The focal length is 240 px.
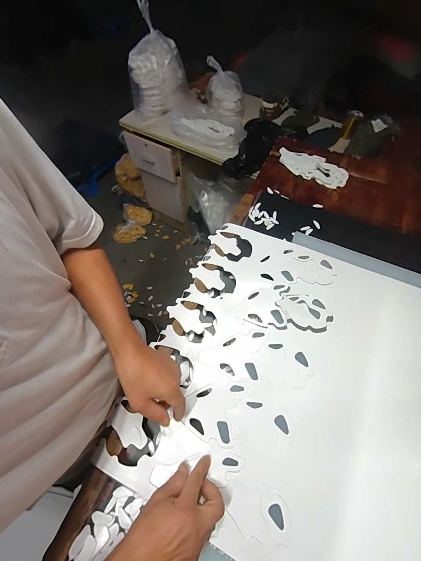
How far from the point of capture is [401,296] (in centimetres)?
54.3

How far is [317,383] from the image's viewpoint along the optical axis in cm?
46.2

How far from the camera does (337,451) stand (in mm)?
413

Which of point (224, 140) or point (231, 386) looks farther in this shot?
point (224, 140)

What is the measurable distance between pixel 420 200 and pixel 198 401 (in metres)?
0.84

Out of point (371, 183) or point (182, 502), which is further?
point (371, 183)

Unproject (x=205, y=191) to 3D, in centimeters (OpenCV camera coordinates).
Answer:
(-3.0, -52.2, 138.5)

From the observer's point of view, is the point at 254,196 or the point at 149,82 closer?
the point at 254,196

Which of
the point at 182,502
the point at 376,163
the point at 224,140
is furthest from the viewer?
the point at 224,140

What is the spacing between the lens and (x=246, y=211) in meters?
0.70

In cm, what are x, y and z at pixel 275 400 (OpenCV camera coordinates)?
(12.2, 22.6, 44.5)

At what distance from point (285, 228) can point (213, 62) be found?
0.94m

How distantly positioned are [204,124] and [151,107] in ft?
0.96

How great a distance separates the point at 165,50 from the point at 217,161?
1.692ft

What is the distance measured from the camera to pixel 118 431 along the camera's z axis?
42.9cm

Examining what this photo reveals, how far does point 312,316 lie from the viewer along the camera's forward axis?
20.43 inches

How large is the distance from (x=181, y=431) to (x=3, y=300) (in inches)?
14.25

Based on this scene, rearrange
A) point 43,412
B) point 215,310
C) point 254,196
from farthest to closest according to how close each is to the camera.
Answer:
point 254,196 → point 215,310 → point 43,412

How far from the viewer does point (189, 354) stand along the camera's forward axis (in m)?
0.49

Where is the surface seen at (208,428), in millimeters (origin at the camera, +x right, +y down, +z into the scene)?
(-4, 265, 425)

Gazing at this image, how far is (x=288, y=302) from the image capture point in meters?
0.54

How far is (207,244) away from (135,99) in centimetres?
88.1

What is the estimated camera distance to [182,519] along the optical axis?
30.5 centimetres
